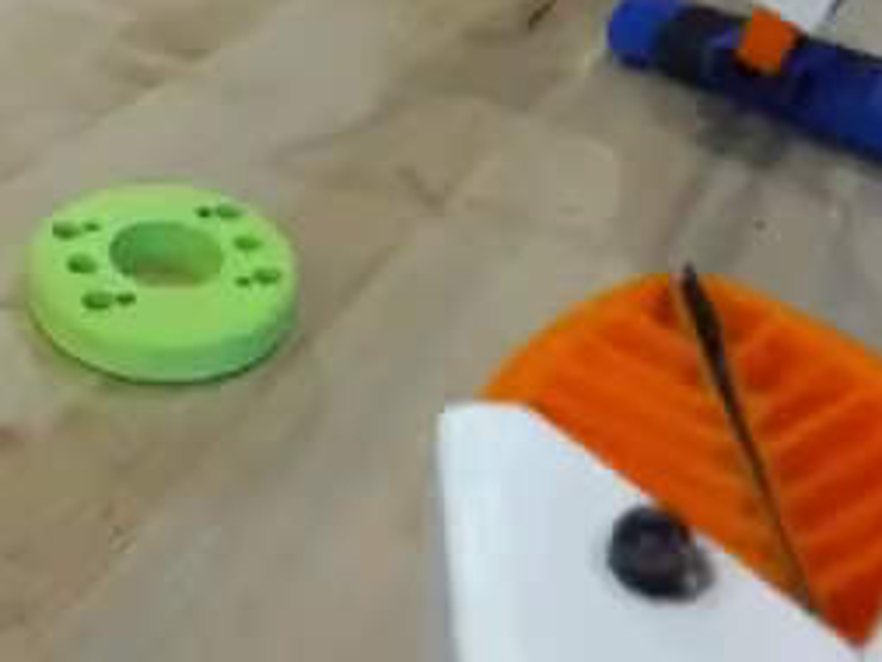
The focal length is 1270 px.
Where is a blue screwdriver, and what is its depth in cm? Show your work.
Pixel: (873, 106)
Edge pixels: (830, 141), (859, 54)
Size in pixels = √((859 − 830)² + (141 − 54)²) = 92 px
True size ≈ 4.1 cm
Distance from the camera = focal length × true size / size in pixels = 1270 × 4.1 / 92 = 56.6 cm
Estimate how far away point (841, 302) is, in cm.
49.9
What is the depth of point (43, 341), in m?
0.404
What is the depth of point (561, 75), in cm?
61.1
